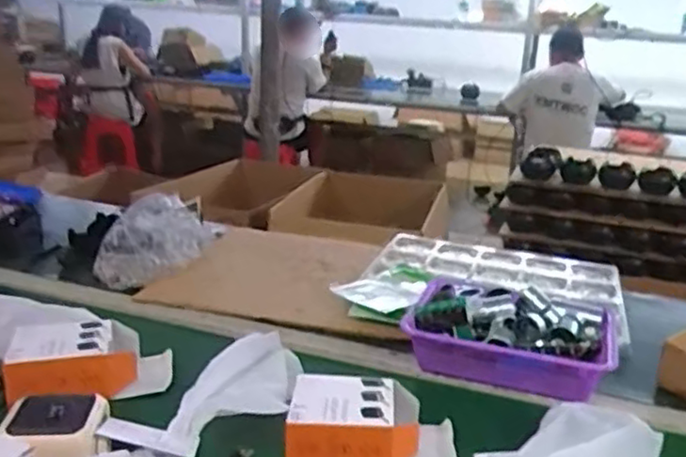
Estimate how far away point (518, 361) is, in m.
0.886
